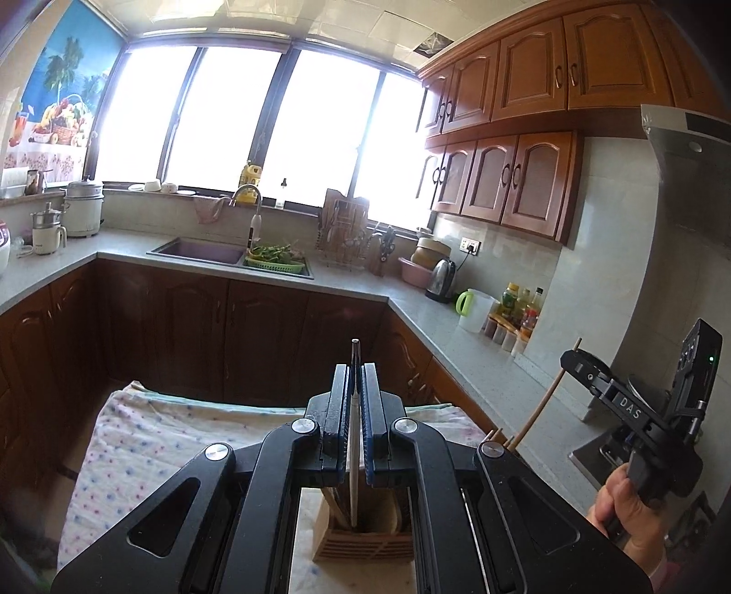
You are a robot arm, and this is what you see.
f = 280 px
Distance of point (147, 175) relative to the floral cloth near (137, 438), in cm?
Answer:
About 185 centimetres, straight-line.
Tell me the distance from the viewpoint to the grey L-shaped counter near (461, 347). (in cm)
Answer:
That's 93 centimetres.
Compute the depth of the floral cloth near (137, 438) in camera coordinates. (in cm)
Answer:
32 centimetres or so.
